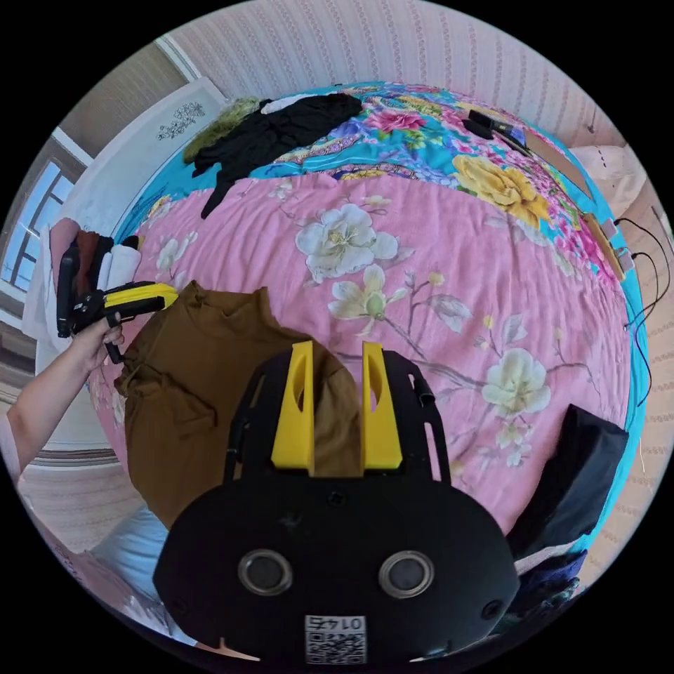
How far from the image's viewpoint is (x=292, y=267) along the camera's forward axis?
0.236 m

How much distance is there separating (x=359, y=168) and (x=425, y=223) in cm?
18.3

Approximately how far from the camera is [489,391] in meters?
0.170

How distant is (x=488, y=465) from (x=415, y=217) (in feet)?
1.035

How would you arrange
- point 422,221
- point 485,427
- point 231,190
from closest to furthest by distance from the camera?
point 485,427 → point 422,221 → point 231,190

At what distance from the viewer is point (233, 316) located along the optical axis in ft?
0.759

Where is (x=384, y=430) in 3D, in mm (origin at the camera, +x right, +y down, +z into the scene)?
(17, 32, 68)

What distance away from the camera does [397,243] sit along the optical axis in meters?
0.212

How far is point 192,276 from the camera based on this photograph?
0.942ft

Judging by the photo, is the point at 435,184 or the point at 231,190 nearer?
the point at 435,184

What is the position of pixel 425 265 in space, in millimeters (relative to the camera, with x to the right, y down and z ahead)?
(101, -90, 203)

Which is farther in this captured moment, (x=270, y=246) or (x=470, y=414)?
(x=270, y=246)

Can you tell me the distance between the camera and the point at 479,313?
7.25 inches

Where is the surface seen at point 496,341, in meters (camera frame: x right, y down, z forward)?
(0.173, -0.003, 0.176)

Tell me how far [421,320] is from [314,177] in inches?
12.36

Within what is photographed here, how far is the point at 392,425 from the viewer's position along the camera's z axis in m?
0.069

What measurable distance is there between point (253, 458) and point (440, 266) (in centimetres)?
24.2

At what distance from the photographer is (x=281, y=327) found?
222 mm

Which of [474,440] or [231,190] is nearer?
[474,440]

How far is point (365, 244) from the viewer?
0.714ft

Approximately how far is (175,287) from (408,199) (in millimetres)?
433

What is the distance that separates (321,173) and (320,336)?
313 millimetres

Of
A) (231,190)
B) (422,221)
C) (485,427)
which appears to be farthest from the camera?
(231,190)
